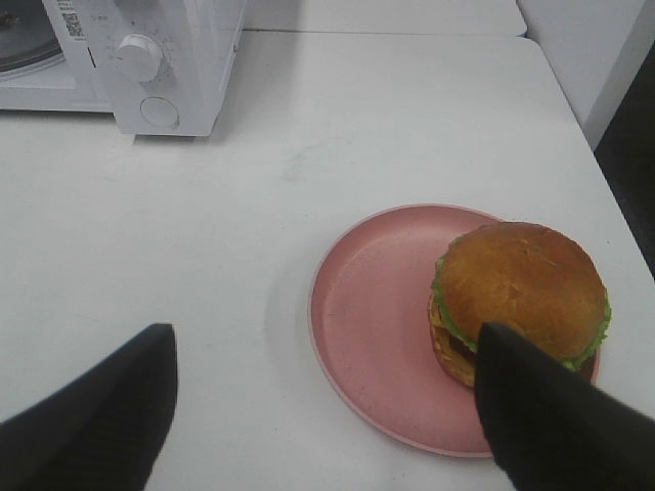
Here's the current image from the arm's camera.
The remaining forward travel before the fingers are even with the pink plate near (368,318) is 23.4 centimeters.
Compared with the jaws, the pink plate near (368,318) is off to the right.
